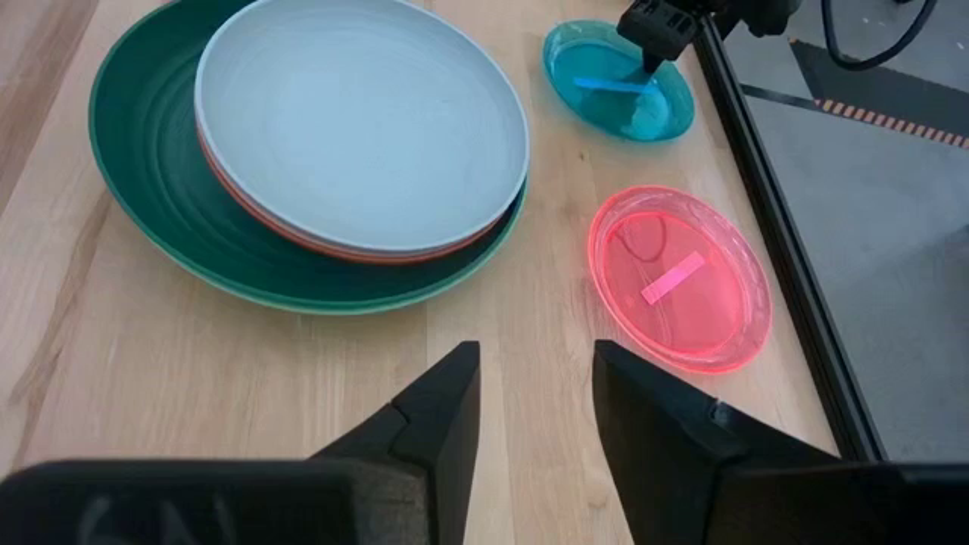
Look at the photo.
In image coordinates, is the hot pink plate near (677, 280) located right or left of the pale blue plate near (361, 123)?
A) right
B) left
A) right
Up or down in the image: which way must the pale blue plate near (361, 123) move to reach the hot pink plate near (677, 280)?
A) up
B) down
B) down
